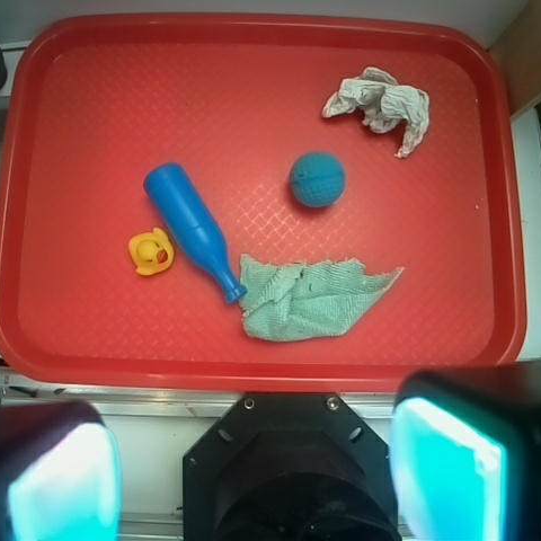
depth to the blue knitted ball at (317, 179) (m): 0.27
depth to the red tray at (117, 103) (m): 0.30
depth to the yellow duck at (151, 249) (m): 0.28
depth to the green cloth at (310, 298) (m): 0.28
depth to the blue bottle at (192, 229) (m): 0.27
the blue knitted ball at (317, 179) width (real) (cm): 4
